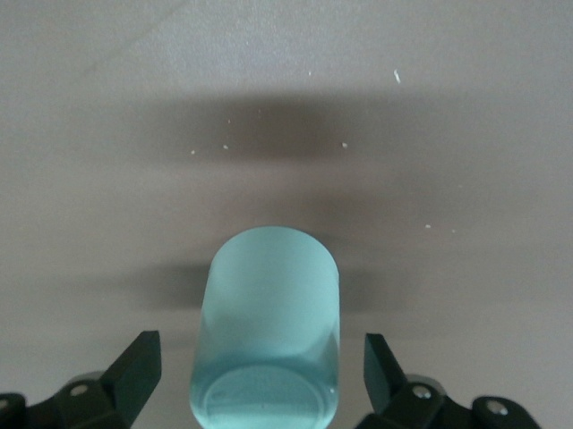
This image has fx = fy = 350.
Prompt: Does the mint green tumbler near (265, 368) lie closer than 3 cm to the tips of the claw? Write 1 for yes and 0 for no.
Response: 0

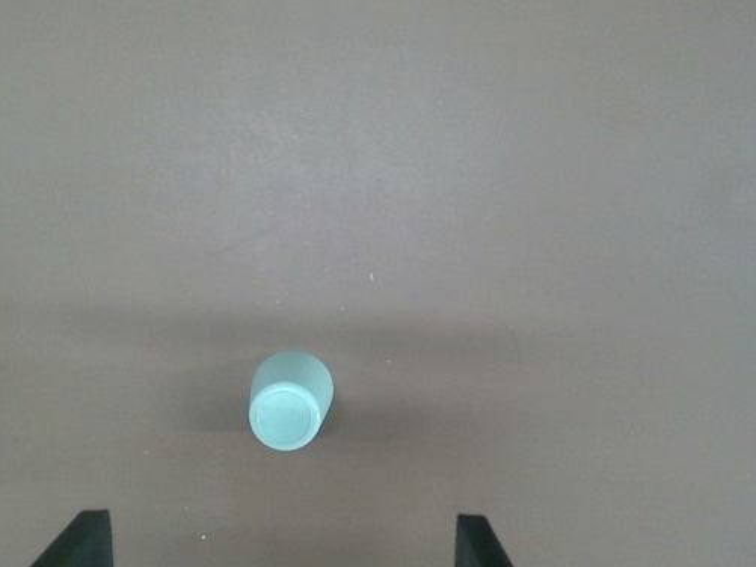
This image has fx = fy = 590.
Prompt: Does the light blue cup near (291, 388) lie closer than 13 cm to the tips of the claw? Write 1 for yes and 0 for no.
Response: 0

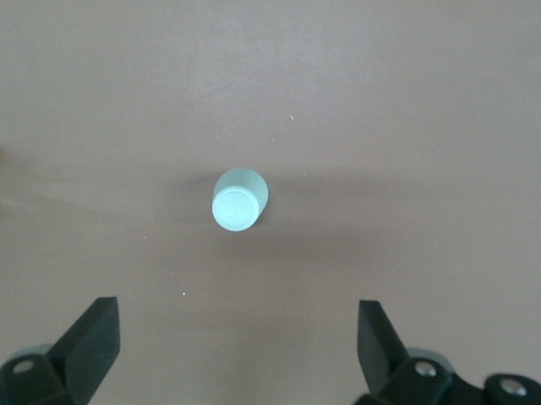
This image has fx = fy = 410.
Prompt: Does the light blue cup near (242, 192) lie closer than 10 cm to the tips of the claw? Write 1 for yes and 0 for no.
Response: 0

